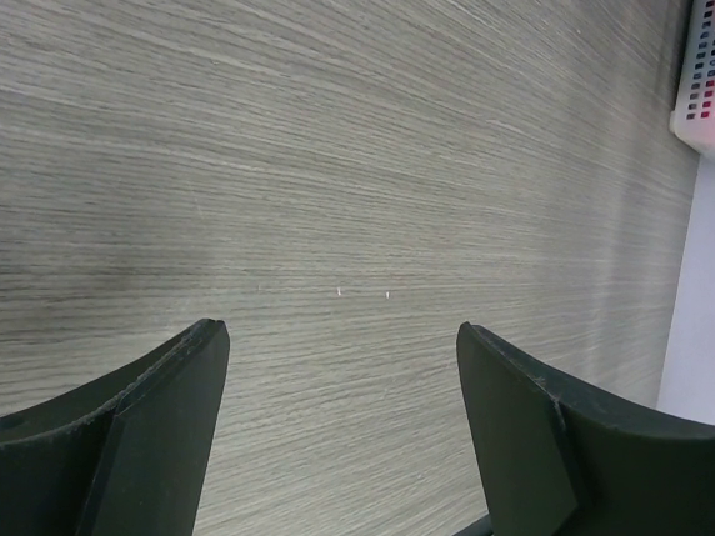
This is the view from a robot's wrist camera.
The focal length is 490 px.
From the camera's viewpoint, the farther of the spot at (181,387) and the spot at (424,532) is the spot at (424,532).
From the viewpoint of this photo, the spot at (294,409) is 22 centimeters away.
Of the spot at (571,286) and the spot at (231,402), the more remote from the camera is the spot at (571,286).
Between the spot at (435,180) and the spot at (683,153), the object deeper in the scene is the spot at (683,153).
